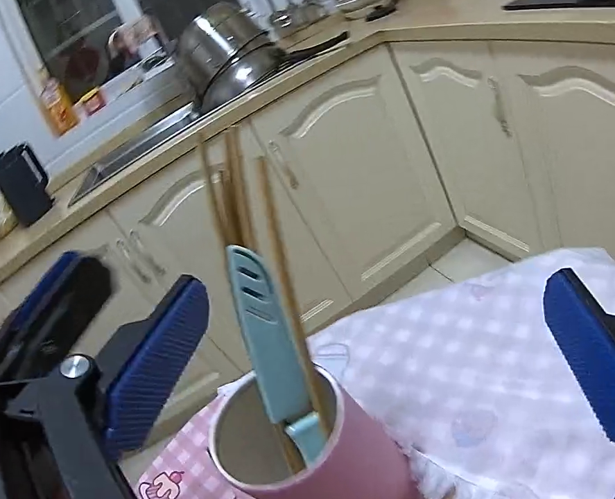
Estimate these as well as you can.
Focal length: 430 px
Query: Do you think pixel <209, 344> or pixel <572, 348> is closer to the camera?
[a] pixel <572, 348>
[b] pixel <209, 344>
Result: a
Query: Report the depth value at pixel <69, 182>.
[a] 1.41 m
[b] 7.68 m
[c] 4.36 m
[d] 2.48 m
Result: a
Query: Tell me the distance between the camera and pixel <394, 179>.
[a] 0.86 m
[b] 1.24 m
[c] 0.60 m
Result: b
Query: Quick one: depth of pixel <290, 483>?
[a] 0.18 m
[b] 0.30 m
[c] 0.50 m
Result: a
